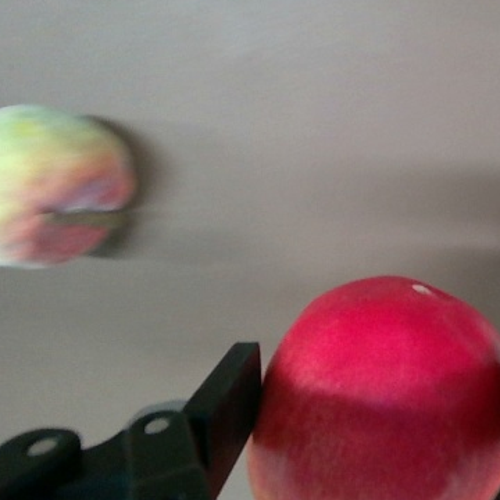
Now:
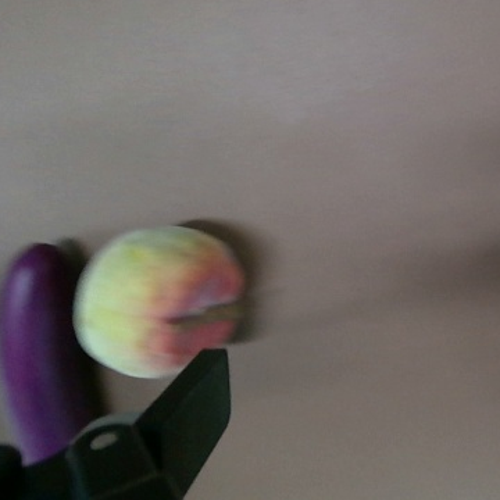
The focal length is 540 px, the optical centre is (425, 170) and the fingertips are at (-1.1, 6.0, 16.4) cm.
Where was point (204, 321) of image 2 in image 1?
[77, 222]
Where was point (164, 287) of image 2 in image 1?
[43, 172]
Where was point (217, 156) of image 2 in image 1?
[145, 58]
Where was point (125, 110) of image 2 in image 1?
out of view
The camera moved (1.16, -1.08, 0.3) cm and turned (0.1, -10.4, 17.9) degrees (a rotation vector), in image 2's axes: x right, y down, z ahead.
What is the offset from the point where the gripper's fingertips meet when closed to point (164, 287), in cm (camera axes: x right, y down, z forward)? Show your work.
Match in image 1: (43, 172)
Lens distortion: small
With the camera's turn undone = (43, 172) rotated by (-0.1, 10.4, -17.9) degrees = (190, 264)
Disparity in x = 190 - 164 = 26 px
Pixels from centre = 190 - 425 = -235 px
Depth = (focal length * move right - pixels from centre * move ahead) / disparity = (540 * 1.16 - (-235) * 0.3) / 26 = (626.4 - (-70.5)) / 26 = 696.9 / 26 = 26.8 cm
Right of the camera ~ -13.1 cm
Down from the camera ~ 5.9 cm
From the fingertips = (right, down, depth) - fingertips = (-13.1, 5.9, 26.8) - (-1.1, 6.0, 16.4) = (-12.0, -0.1, 10.4) cm
Between the fingers? no
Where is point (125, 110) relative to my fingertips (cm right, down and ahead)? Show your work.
Match in image 1: out of view, so can't triangulate
Depth ~ 31.8 cm
Right of the camera ~ -17.9 cm
Down from the camera ~ -3.6 cm
From the fingertips = (right, down, depth) - fingertips = (-17.9, -3.6, 31.8) - (-1.1, 6.0, 16.4) = (-16.8, -9.6, 15.4) cm
Between the fingers? no
